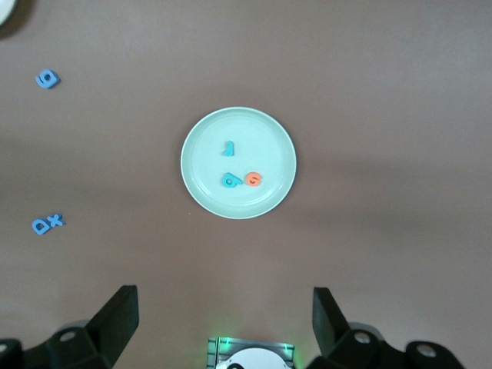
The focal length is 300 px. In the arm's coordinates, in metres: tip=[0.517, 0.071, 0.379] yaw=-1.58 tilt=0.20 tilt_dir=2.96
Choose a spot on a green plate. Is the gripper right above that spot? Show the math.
Green plate: pixel (207, 138)
Spot straight below the gripper: (246, 153)
Gap right in the image ≈ -0.068 m
Gap up in the image ≈ 0.028 m
Image right, in the arm's axes = (cos(yaw), sin(yaw)) = (cos(-1.58), sin(-1.58)) = (-0.009, -1.000)
Image up, in the arm's axes = (-sin(yaw), cos(yaw)) = (1.000, -0.009)
Move = gap right × image right + gap up × image up = -0.068 × (-0.009, -1.000) + 0.028 × (1.000, -0.009) = (0.029, 0.068) m
New position = tip + move = (0.517, 0.071) + (0.029, 0.068) = (0.546, 0.139) m
Length of the move = √(0.029² + 0.068²) = 0.074 m
Lined up (within 0.02 m)? 0.074 ≥ 0.02, so no
